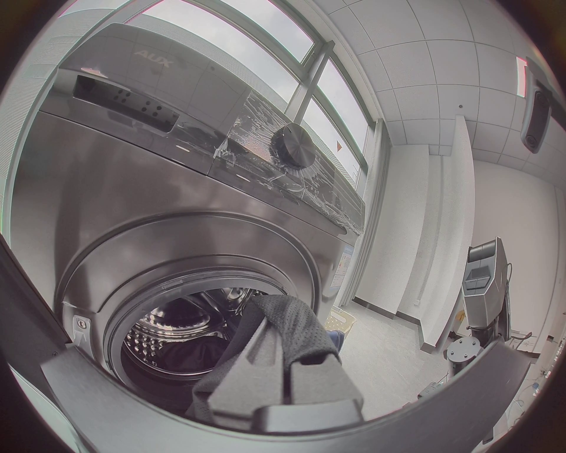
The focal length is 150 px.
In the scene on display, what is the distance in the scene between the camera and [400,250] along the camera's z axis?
187.7cm

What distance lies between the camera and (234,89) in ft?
0.41

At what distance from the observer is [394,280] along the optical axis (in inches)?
71.70

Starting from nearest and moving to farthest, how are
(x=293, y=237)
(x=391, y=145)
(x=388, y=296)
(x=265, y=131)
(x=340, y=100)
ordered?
1. (x=265, y=131)
2. (x=293, y=237)
3. (x=340, y=100)
4. (x=388, y=296)
5. (x=391, y=145)

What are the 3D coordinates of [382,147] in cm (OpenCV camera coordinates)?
(155.5, -122.6, 195.2)

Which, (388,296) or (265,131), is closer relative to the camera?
(265,131)

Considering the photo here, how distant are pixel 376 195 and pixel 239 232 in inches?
89.72

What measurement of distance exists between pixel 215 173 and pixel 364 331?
1.84 meters

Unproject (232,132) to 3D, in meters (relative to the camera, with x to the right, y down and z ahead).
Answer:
(-0.047, -0.088, 0.127)

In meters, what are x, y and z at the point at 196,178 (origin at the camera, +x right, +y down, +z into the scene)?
(-0.078, -0.043, 0.124)

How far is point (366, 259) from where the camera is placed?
208.8 cm

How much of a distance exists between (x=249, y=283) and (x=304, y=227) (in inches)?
4.44

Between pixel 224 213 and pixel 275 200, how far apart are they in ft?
0.21

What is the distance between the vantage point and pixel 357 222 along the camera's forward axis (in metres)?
0.34

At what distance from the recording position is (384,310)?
178.5cm

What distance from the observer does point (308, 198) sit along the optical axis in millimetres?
216

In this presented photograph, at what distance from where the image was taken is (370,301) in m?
1.95

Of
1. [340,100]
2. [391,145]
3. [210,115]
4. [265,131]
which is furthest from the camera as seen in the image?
[391,145]

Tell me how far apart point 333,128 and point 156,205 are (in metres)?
1.79

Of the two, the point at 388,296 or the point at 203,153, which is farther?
the point at 388,296

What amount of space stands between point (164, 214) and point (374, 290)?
2.56m

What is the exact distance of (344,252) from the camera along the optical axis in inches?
13.43

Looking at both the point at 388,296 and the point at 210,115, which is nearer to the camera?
the point at 210,115
